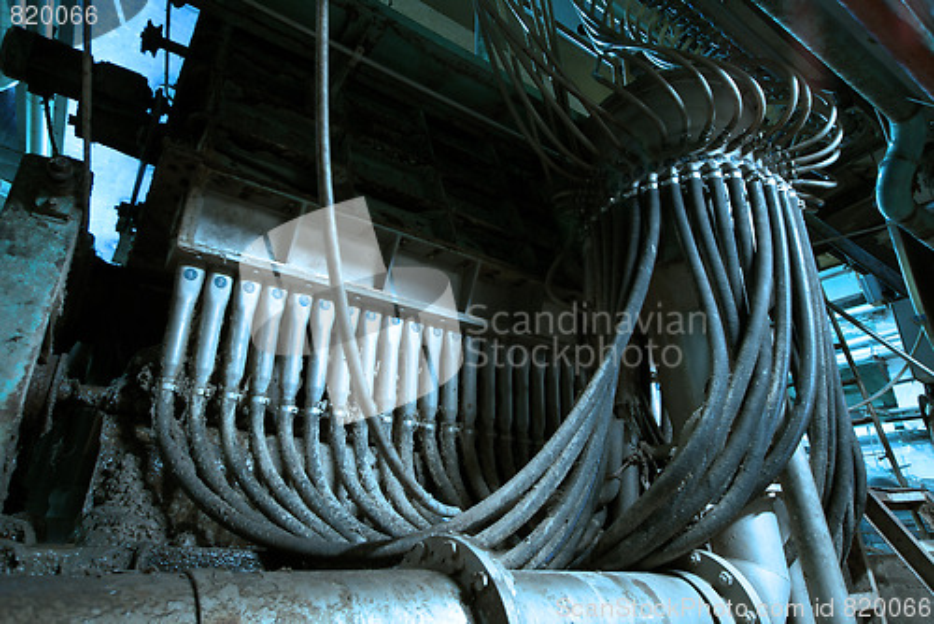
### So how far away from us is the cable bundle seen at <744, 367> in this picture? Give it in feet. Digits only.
9.1

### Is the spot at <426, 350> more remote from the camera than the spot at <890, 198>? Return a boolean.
True

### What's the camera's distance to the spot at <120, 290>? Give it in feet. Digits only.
12.5

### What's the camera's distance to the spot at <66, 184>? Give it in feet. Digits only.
9.8

